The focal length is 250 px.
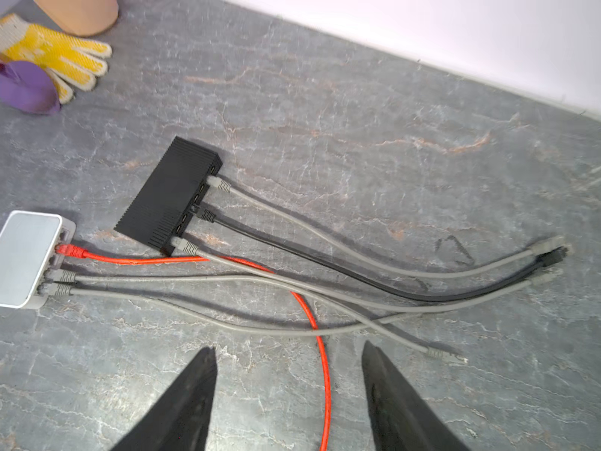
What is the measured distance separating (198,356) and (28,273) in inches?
13.14

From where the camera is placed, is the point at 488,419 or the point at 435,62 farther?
the point at 435,62

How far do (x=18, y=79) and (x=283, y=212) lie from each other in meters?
0.454

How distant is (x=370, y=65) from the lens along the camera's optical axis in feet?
1.420

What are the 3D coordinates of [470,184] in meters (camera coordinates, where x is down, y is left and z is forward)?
(-0.054, -0.238, 0.366)

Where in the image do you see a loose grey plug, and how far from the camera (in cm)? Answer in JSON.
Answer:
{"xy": [436, 354], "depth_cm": 28.5}

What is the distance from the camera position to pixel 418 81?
0.425m

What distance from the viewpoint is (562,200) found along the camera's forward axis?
36.5 cm

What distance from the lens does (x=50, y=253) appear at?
11.26 inches

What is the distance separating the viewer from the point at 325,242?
0.329m

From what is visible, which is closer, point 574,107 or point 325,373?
point 325,373

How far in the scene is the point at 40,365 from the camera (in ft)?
0.883

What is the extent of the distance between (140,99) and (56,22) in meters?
0.215

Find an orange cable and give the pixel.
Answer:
[325,374]

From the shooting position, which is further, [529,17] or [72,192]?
[529,17]

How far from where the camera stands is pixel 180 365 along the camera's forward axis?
0.276 meters

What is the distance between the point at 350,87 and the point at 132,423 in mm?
500

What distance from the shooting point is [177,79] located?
406mm

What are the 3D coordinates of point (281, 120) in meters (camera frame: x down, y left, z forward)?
(-0.154, 0.029, 0.388)
